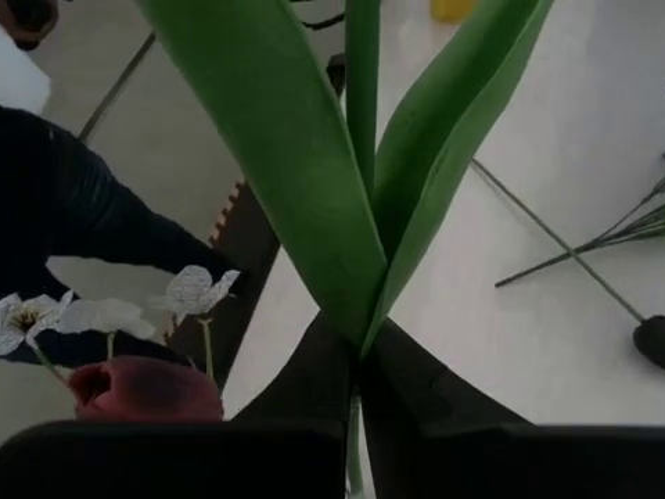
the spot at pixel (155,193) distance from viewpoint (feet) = 6
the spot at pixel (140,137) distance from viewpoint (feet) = 7
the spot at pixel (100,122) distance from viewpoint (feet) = 8
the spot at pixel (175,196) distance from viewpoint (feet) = 6
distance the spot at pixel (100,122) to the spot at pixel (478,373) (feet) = 8
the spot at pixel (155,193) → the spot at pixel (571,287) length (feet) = 6
